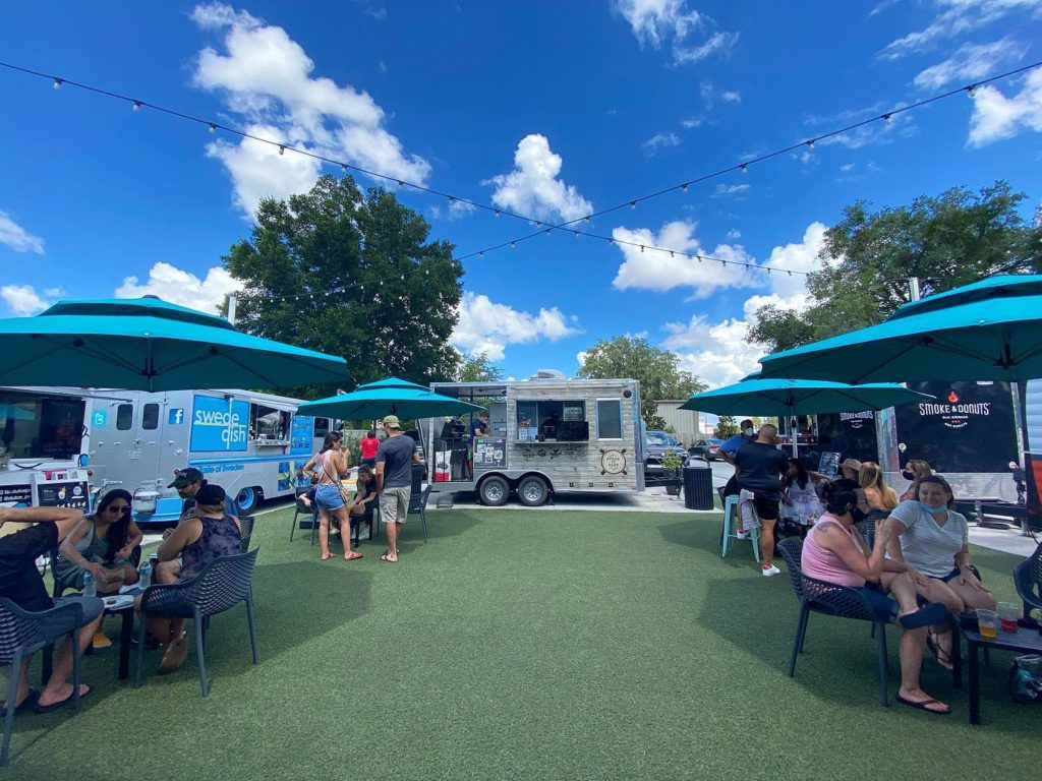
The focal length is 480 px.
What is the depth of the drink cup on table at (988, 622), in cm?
246.3
